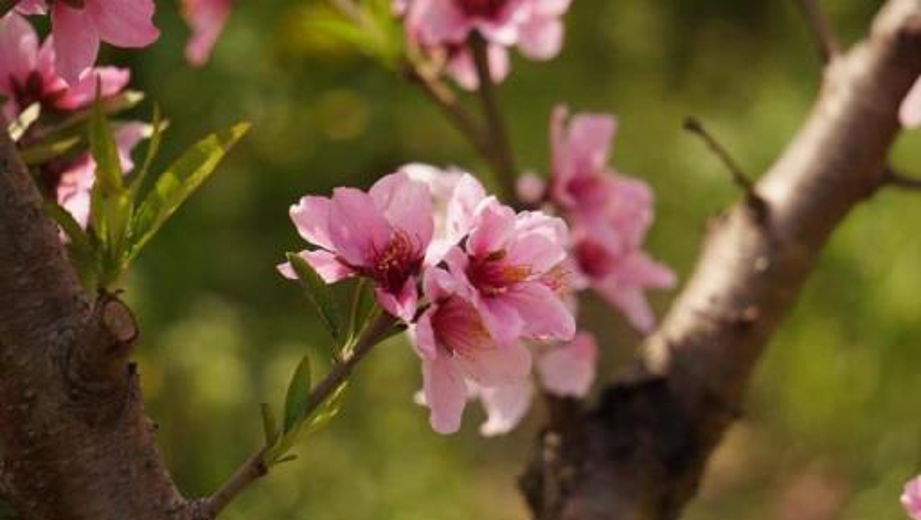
Please compute the straight-line distance between the blurred pink blossom at column 603, row 216 and the pink peach blossom at column 459, row 351.

Roughly 20.7 centimeters

What's the depth to the knot on bark at column 101, row 362?

Roughly 52.4 centimeters

What is the depth value of the blossom cluster at column 447, row 276?

Roughly 53.3 centimeters

Do you think the blurred pink blossom at column 603, row 216 or the small twig at column 313, row 402 is closer to the camera?

The small twig

If you measured from the camera, would the surface at column 704, row 384 or the surface at column 369, row 281 be closer?

The surface at column 369, row 281

distance camera the surface at column 76, row 447

Roughly 53.4 centimeters

